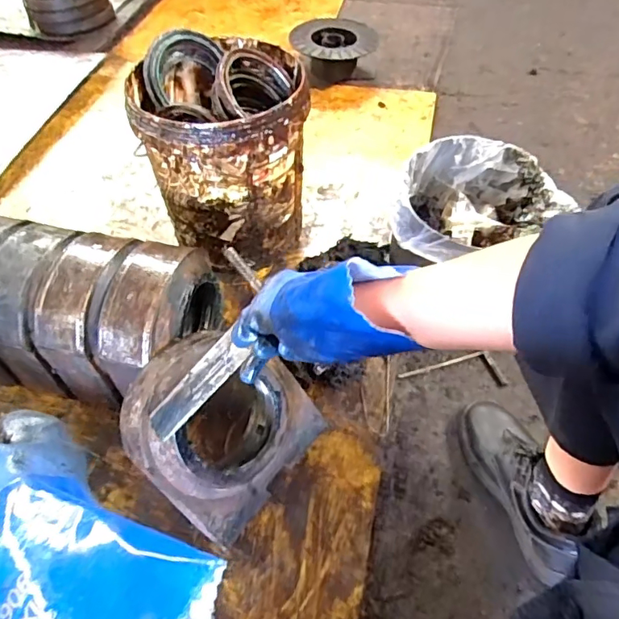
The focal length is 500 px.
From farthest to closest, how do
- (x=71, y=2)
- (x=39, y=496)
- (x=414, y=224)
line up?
(x=71, y=2), (x=414, y=224), (x=39, y=496)

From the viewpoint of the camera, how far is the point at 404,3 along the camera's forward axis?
2.027 meters

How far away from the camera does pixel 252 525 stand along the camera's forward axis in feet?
2.402

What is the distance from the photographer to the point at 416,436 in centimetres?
81.6

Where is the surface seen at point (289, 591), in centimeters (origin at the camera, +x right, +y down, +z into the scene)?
(-2.7, 38.3, 68.1)

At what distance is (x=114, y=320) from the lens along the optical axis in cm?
68.3

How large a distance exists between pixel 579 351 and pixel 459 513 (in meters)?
0.503

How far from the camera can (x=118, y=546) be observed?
20.9 cm

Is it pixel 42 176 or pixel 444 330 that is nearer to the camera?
pixel 444 330

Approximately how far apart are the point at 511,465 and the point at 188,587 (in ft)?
2.001

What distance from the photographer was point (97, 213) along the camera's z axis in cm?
117.3

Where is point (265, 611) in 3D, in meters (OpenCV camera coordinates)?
(-0.059, 0.404, 0.670)

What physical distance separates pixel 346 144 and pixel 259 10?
105.7 centimetres

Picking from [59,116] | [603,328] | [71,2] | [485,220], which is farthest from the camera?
[71,2]

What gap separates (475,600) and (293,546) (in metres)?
0.253

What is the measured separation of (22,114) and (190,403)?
1.179 m

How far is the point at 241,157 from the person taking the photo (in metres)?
0.806

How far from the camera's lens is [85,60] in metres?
1.457

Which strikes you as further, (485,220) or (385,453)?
(485,220)

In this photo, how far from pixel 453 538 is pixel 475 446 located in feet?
0.456

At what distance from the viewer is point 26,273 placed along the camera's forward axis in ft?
2.283

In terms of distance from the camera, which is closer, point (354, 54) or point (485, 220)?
point (485, 220)

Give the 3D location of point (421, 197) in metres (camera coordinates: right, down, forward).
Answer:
(0.233, -0.233, 1.042)
